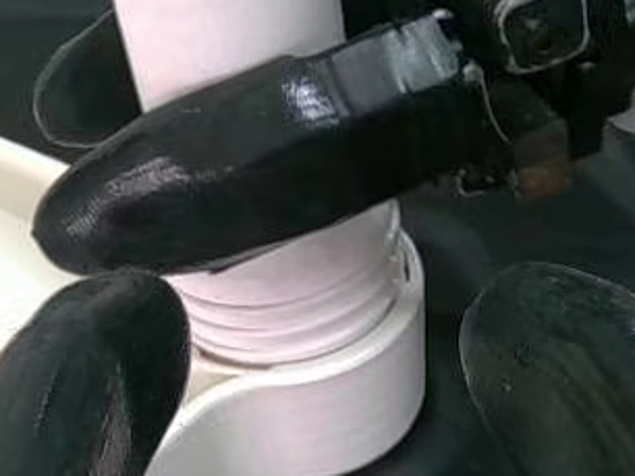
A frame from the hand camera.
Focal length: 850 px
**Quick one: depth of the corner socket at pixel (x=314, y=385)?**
About 7.2 inches from the camera.

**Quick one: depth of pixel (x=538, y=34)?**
About 4.6 inches from the camera.

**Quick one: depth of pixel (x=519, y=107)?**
About 4.9 inches from the camera.

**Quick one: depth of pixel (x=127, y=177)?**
About 4.7 inches from the camera.

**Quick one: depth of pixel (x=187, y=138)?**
About 4.7 inches from the camera.

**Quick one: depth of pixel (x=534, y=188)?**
About 5.1 inches from the camera.

